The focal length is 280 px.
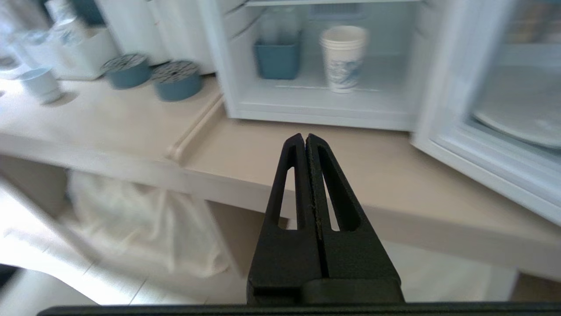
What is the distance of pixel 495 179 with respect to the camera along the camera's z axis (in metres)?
0.376

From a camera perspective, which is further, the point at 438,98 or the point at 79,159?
the point at 79,159

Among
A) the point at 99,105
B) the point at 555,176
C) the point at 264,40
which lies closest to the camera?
the point at 555,176

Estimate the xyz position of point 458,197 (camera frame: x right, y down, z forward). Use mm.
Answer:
(261, 56, 409)

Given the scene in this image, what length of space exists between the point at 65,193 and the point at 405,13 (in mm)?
1375

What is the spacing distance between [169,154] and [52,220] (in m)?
1.026

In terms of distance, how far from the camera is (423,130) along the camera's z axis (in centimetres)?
40.9

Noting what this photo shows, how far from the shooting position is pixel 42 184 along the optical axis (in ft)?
3.613

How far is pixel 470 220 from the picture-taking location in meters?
0.383

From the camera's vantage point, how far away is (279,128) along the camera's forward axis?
0.560m

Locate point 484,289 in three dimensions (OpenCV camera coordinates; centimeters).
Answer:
(43.9, 27.9, 59.5)

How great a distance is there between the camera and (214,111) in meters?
0.591

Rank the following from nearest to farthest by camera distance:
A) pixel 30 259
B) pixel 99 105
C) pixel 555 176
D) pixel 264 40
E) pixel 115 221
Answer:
pixel 555 176 → pixel 264 40 → pixel 99 105 → pixel 115 221 → pixel 30 259

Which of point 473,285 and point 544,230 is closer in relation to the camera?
point 544,230

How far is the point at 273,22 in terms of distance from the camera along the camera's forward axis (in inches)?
21.92

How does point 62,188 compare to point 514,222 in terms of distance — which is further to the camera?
point 62,188

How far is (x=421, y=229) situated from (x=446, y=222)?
0.120 ft

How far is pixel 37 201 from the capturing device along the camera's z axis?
3.603 ft

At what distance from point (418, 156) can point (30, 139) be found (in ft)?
2.785

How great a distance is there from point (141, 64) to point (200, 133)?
370 mm

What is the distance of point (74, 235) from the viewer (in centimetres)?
125.8

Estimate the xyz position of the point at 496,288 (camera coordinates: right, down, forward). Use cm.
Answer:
(47.2, 28.1, 60.6)

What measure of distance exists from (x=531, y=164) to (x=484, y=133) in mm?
64
